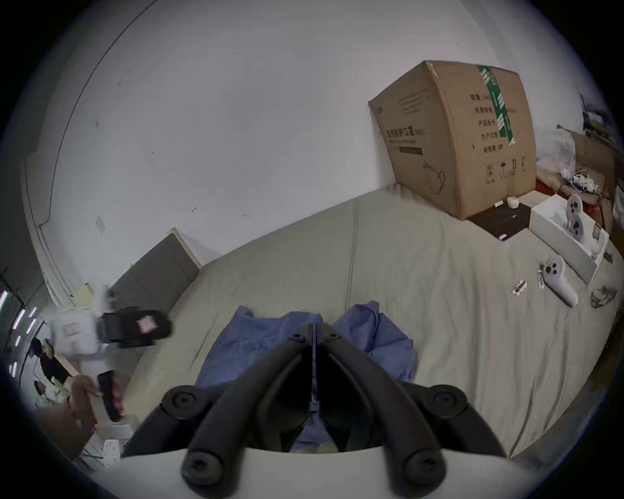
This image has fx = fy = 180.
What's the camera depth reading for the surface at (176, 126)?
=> around 784 mm
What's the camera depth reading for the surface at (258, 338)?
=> around 441 mm
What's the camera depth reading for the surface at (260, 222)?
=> around 1139 mm
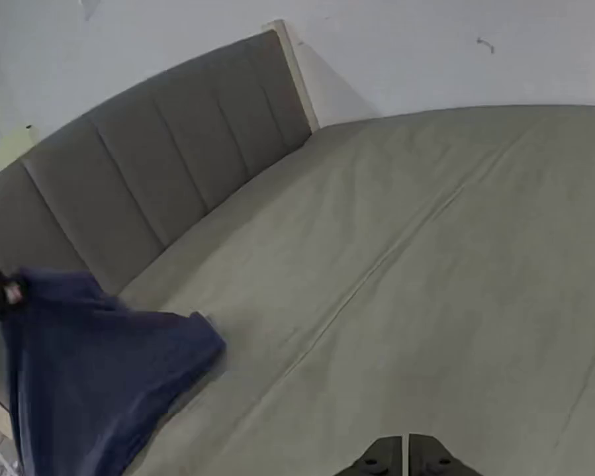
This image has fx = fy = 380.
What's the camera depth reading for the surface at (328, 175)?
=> around 805 mm
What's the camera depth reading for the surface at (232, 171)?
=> around 988 mm
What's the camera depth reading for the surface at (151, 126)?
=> around 819 mm
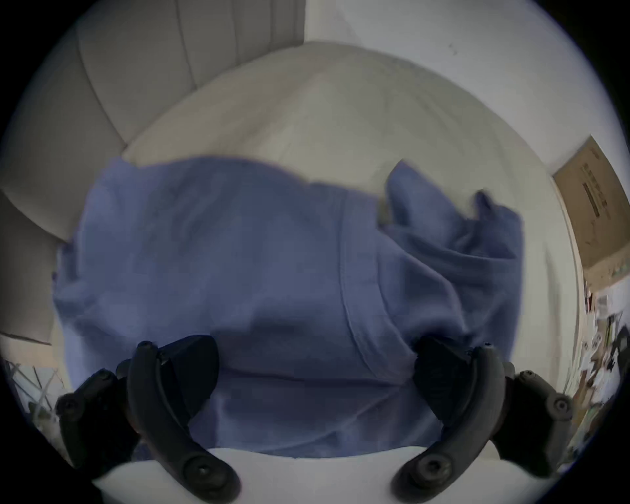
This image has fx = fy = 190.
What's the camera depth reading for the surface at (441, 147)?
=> around 156 mm
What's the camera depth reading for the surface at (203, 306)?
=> around 86 mm
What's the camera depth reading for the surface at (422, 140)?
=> around 155 mm
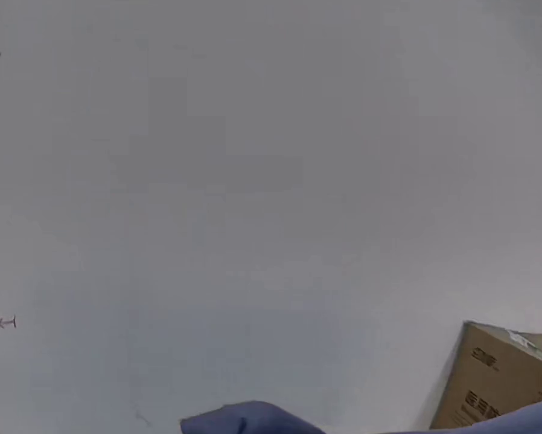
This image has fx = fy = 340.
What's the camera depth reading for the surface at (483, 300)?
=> around 956 mm
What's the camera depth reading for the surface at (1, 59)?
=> around 573 mm
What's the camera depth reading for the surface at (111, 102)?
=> around 652 mm
